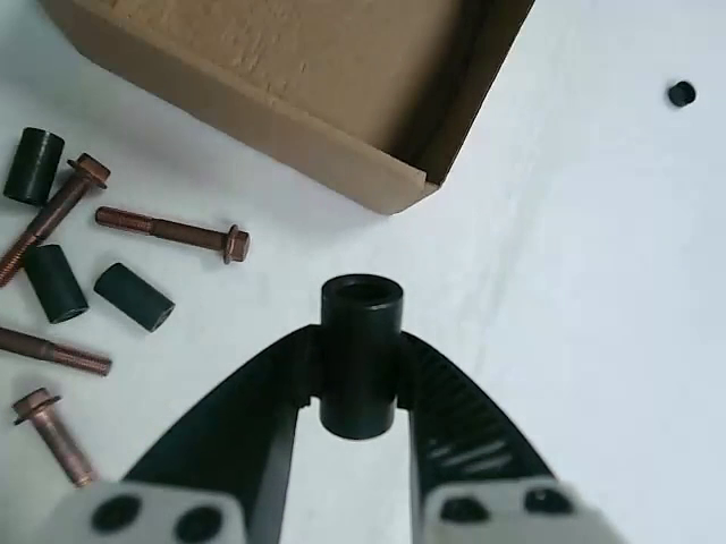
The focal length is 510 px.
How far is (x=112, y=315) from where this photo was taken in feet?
0.817

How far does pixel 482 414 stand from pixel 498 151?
0.756 feet

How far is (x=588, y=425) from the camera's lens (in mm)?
293

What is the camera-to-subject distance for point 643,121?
326mm

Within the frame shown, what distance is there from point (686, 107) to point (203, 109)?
11.83 inches

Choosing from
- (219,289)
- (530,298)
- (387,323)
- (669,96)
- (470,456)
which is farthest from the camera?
(669,96)

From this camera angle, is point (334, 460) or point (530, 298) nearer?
point (334, 460)

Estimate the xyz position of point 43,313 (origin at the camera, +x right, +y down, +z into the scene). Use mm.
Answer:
(-156, 20, 243)

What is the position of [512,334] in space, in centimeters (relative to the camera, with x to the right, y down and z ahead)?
(7.9, 3.6, 29.0)

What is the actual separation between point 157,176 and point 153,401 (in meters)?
0.113

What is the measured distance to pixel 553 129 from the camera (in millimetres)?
312

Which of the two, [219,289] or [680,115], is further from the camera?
[680,115]

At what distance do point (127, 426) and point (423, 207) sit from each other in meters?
0.188

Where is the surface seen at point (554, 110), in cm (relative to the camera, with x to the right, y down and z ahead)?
(11.1, -9.9, 31.4)

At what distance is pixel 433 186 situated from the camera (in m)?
0.222

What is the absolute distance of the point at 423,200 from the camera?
290mm

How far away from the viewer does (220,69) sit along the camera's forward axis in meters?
0.211

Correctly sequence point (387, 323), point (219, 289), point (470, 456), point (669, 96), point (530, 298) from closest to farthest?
1. point (470, 456)
2. point (387, 323)
3. point (219, 289)
4. point (530, 298)
5. point (669, 96)

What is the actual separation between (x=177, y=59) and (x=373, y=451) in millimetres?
205

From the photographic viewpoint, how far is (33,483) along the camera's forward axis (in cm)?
23.2

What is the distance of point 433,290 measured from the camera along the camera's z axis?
0.932 ft

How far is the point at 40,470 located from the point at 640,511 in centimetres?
31.4

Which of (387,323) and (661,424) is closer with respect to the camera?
(387,323)
